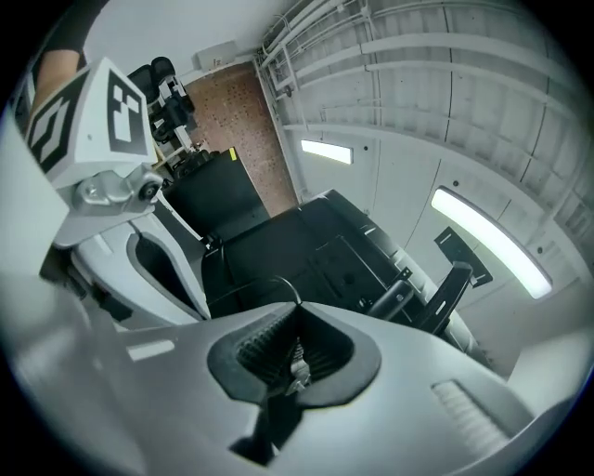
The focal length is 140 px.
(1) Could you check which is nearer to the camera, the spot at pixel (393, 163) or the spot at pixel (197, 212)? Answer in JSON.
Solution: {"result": "spot at pixel (197, 212)"}
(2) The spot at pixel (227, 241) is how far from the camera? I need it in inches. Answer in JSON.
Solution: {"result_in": 21}
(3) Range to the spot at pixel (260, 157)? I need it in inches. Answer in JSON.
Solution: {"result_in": 118}
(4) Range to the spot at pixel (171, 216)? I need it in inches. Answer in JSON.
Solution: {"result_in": 16}
